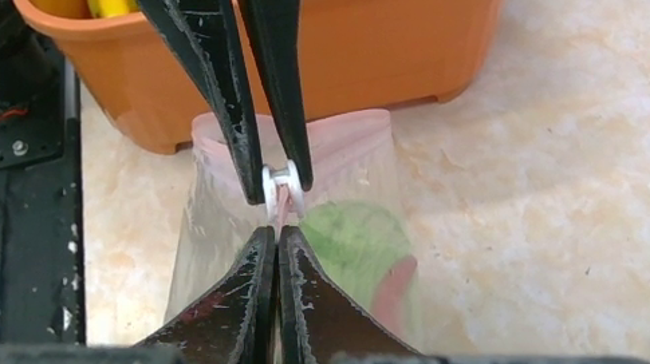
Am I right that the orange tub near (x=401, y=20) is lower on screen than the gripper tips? No
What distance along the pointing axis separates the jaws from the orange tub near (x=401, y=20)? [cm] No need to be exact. Around 26 cm
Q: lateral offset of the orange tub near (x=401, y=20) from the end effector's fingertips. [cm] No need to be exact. 8 cm to the right
